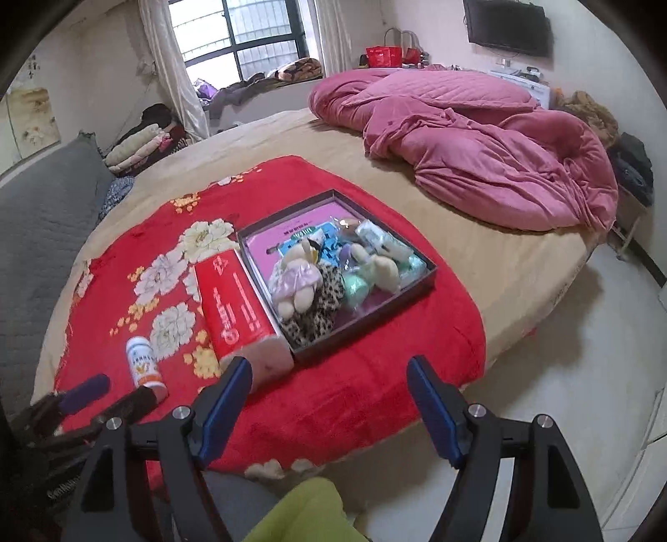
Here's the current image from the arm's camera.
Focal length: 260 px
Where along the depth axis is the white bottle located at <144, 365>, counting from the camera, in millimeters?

About 293 millimeters

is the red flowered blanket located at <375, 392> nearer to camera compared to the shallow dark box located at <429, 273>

Yes

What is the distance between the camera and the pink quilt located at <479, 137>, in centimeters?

About 41.6 centimeters

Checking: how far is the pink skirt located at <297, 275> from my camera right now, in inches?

About 11.9 inches

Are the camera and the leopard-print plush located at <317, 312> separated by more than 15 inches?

No

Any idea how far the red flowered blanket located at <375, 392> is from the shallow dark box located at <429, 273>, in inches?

About 6.7 inches

